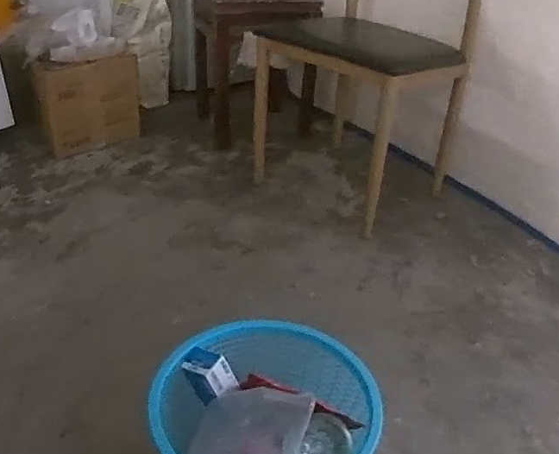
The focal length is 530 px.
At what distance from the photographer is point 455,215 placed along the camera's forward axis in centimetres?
134.2

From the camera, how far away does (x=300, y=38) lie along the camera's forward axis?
113.4cm

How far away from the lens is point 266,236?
47.19 inches

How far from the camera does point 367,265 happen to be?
3.725 ft

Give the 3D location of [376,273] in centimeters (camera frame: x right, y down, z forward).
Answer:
(20.5, 9.4, 111.3)

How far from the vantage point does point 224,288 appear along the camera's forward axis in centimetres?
104.0

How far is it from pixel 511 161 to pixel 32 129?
4.857ft

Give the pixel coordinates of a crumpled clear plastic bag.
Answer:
(251, 439)

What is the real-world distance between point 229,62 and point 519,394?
1093mm

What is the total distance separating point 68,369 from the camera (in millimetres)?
845

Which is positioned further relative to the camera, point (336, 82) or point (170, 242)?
point (336, 82)

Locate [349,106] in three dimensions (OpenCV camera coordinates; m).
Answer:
(0.217, -0.382, 1.639)

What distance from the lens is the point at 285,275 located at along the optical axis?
3.566ft

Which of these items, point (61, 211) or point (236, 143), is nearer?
point (61, 211)

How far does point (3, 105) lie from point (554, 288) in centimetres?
166.9

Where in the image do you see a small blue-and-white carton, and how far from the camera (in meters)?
(210, 372), 0.578 meters

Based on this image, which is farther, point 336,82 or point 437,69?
point 336,82

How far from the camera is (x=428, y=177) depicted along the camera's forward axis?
1.497 m

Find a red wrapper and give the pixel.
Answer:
[303, 394]

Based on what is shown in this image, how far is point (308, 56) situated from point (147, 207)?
0.519 m
